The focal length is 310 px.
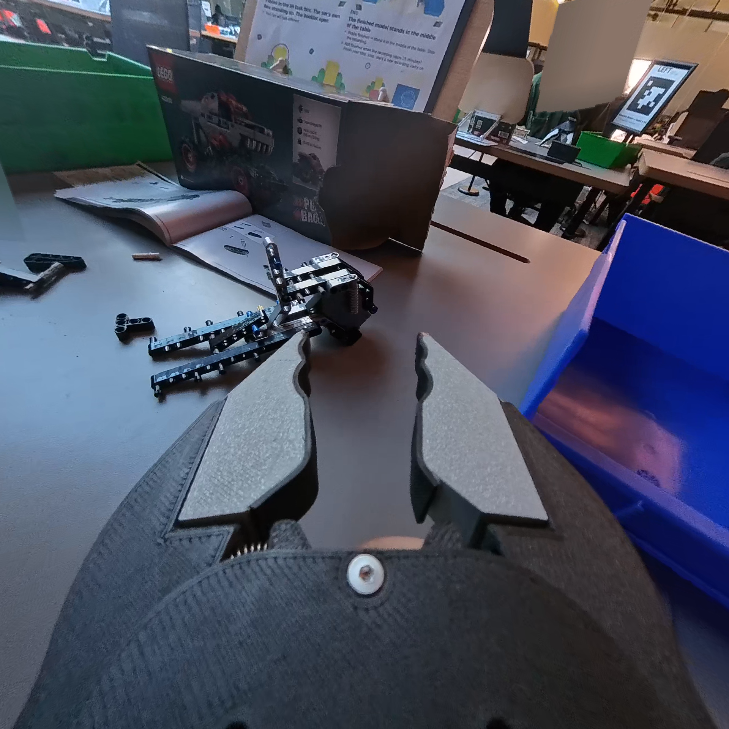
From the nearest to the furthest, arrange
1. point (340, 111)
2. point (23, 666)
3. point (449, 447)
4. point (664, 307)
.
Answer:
point (449, 447) < point (23, 666) < point (340, 111) < point (664, 307)

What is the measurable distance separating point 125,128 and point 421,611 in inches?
24.94

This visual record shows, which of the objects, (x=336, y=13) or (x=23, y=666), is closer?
(x=23, y=666)

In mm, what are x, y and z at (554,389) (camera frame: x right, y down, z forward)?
(163, 22, 262)

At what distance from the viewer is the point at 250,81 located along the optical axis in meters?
0.309

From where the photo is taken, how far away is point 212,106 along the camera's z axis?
0.343m

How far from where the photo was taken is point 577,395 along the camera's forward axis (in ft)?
0.863

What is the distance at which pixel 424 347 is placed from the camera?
0.404ft

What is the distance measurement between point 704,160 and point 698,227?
23.83 inches

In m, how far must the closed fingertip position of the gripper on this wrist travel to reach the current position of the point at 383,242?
0.302

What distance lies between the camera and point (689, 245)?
0.290 m

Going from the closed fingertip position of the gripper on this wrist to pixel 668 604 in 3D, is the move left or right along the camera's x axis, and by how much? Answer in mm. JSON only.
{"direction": "right", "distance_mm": 161}

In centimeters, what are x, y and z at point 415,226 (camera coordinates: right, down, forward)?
(6.4, -17.3, 38.1)

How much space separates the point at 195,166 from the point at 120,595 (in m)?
0.496

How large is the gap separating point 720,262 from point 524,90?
1.462 metres

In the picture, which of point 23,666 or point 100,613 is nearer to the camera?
point 100,613

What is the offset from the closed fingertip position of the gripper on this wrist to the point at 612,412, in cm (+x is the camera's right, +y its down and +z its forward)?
(20.6, 5.4, 10.2)

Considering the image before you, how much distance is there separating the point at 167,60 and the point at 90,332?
32.9 cm

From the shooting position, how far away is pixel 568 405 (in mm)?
252

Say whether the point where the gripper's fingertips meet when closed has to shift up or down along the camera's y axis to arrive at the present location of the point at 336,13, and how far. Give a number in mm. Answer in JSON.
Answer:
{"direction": "up", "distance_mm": 436}

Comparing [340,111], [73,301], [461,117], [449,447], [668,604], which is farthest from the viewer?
[461,117]

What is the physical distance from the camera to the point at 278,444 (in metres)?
0.078

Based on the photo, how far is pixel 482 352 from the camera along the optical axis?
284mm

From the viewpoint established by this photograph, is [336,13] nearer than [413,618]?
No

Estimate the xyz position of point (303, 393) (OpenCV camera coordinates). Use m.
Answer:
(-0.019, 0.009, 0.096)

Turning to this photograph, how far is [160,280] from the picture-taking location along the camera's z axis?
28.3 cm

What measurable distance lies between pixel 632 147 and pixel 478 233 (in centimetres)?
165.4
